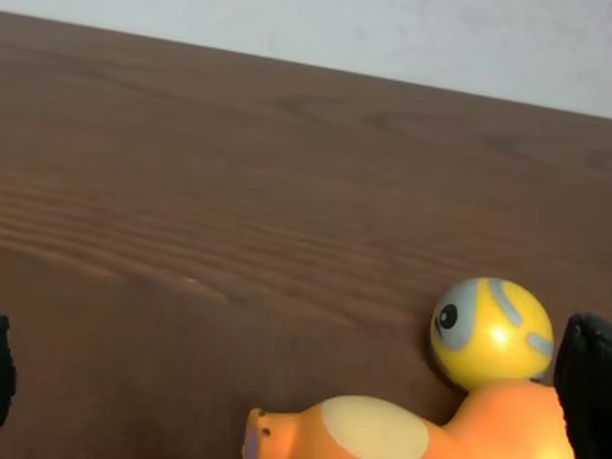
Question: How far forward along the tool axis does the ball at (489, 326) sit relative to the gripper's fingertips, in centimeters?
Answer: Approximately 13 centimeters

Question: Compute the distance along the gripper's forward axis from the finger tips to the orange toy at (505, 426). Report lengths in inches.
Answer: Approximately 3 inches

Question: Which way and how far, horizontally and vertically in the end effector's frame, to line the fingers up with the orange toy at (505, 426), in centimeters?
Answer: Right: 9 centimeters and down: 12 centimeters

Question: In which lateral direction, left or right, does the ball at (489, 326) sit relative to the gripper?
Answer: Right

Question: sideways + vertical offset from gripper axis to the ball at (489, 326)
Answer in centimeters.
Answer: Right: 10 centimeters and down: 12 centimeters

